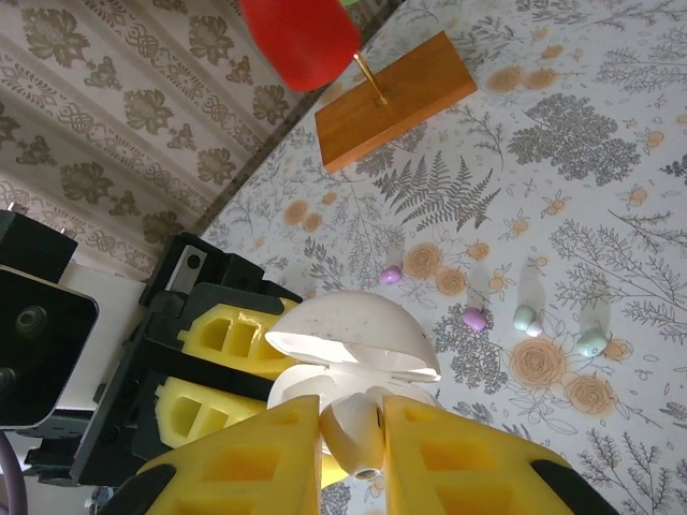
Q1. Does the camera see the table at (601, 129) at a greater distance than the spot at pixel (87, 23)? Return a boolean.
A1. False

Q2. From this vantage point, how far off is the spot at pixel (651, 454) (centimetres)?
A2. Approx. 27.1 centimetres.

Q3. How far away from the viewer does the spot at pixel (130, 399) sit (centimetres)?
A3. Approx. 14.7 centimetres.

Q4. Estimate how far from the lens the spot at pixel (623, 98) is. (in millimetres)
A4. Approx. 394 millimetres.

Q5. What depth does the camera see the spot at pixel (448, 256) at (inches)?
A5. Approx. 16.5 inches.

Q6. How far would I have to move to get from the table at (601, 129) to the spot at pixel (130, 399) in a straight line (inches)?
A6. Approx. 17.2 inches.

